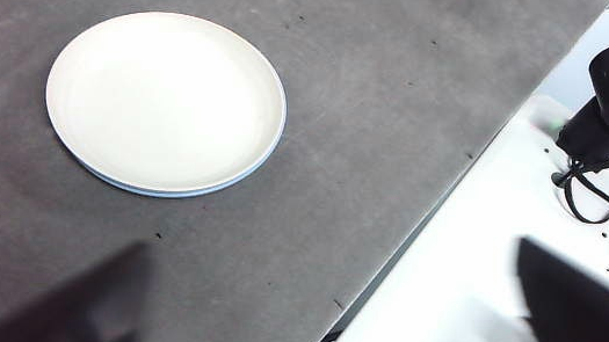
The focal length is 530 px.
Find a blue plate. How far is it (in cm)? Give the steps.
Pixel: (259, 164)
Endpoints: (45, 104), (285, 104)
Apparent size = 285 − 45 = 240 px
True size ≈ 21.1 cm
Distance from the camera = focal length × true size / apparent size = 530 × 21.1 / 240 = 46.6 cm
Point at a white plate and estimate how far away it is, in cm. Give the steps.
Pixel: (164, 101)
Endpoints: (49, 76), (282, 134)
Apparent size = √((282 − 49)² + (134 − 76)²) = 240 px
True size ≈ 21.4 cm
Distance from the camera = focal length × true size / apparent size = 530 × 21.4 / 240 = 47.3 cm
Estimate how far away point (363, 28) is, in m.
0.630
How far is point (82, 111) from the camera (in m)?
0.469
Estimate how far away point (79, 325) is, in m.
0.095
